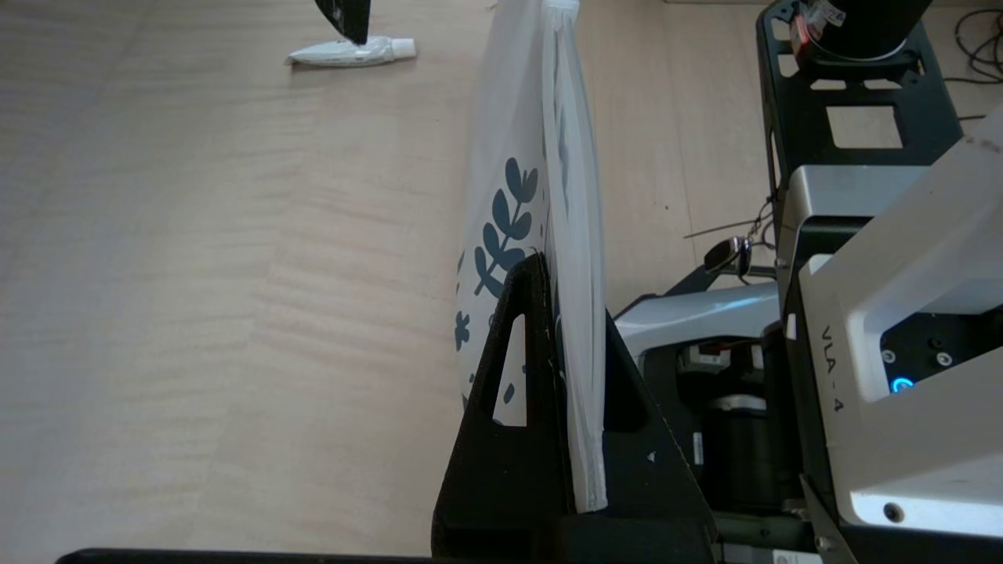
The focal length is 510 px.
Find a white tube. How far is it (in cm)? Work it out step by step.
Position in the image: (335, 53)
Edges: (285, 61), (414, 45)
Apparent span = √((414 − 285)² + (61 − 45)²) = 130 px
True span ≈ 7.6 cm
Distance from the camera = focal length × true span ÷ apparent span = 510 × 7.6 ÷ 130 = 29.8 cm
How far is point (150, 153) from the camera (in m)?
0.270
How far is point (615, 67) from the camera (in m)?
1.325
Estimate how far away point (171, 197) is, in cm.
25.7
